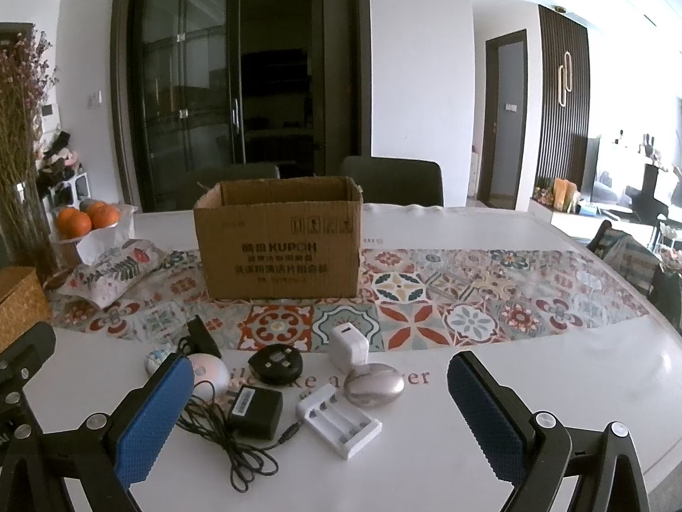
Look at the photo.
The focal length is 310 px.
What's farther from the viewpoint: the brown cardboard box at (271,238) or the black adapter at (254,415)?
the brown cardboard box
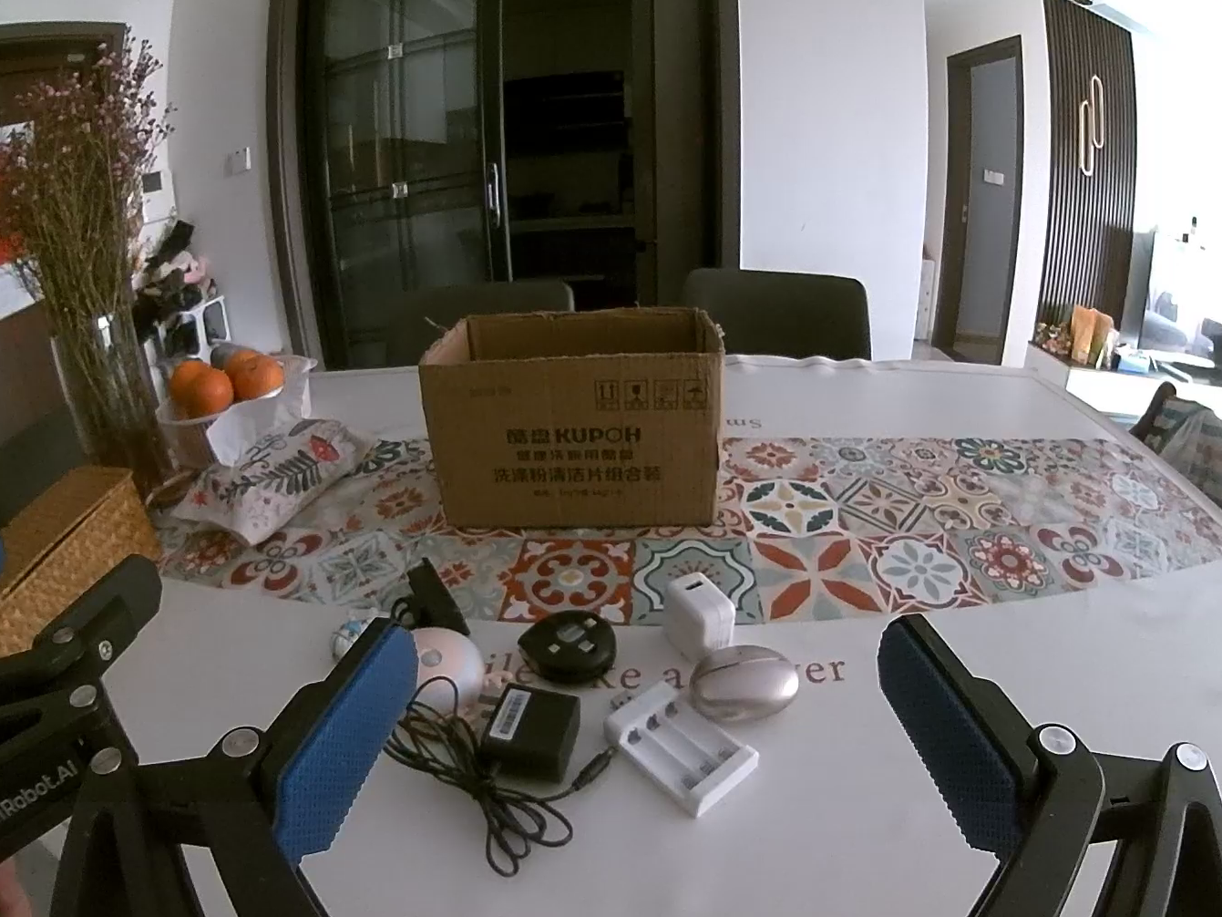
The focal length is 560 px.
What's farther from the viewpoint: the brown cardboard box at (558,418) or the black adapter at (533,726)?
the brown cardboard box
